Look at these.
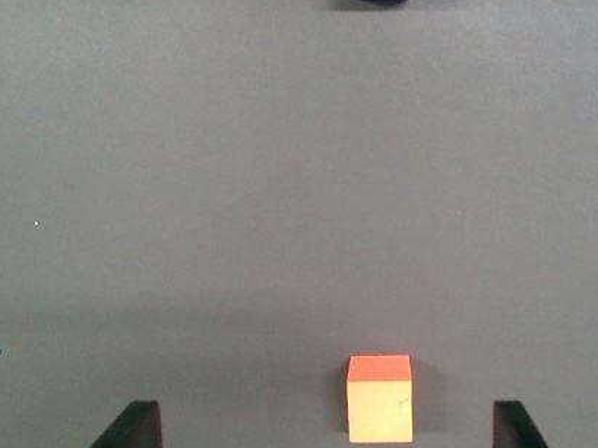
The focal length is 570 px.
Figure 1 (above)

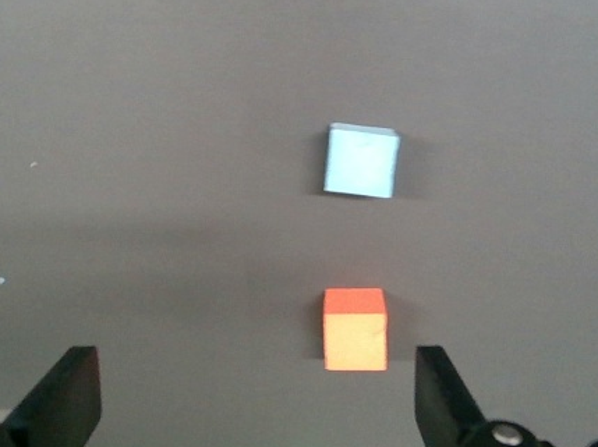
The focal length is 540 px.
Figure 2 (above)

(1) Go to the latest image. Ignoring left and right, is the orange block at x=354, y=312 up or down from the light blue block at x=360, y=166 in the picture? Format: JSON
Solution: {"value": "down"}
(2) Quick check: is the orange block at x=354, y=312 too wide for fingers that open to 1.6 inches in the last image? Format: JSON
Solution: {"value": true}
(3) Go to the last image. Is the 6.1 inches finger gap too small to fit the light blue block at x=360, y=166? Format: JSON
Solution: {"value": false}
